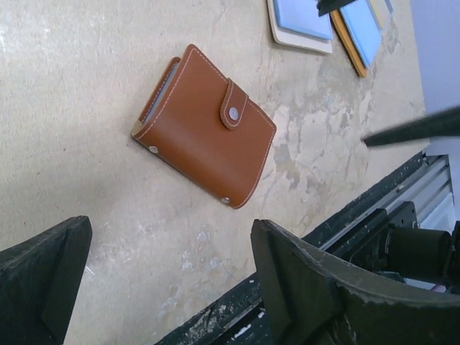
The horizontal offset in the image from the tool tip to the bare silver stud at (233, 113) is 43mm right.
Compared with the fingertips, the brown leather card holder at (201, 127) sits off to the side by 19mm right.
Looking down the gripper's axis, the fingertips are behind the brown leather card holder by 85mm.
